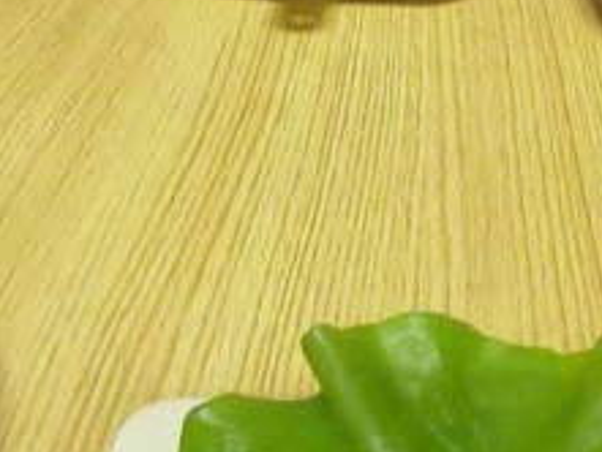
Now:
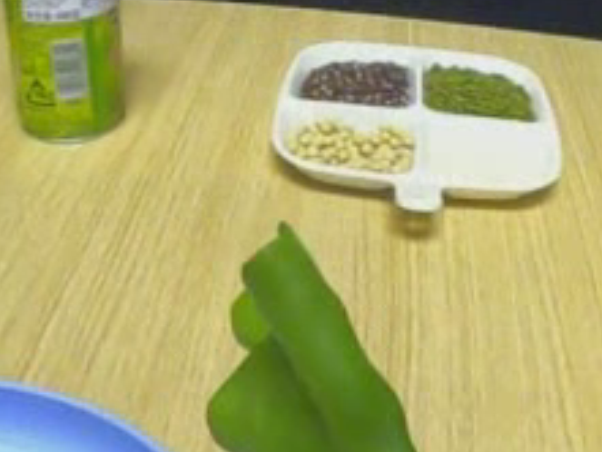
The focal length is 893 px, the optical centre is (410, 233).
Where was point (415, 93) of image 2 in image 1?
out of view
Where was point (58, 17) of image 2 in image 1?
out of view
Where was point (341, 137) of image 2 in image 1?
out of view
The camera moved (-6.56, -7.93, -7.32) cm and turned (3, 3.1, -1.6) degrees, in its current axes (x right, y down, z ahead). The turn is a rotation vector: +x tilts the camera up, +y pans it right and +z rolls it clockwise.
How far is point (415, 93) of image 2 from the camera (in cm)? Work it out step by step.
Match in image 1: out of view, so can't triangulate
Estimated depth ~ 53.2 cm
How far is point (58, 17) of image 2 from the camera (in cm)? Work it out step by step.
Match in image 1: out of view, so can't triangulate
Estimated depth ~ 41.9 cm
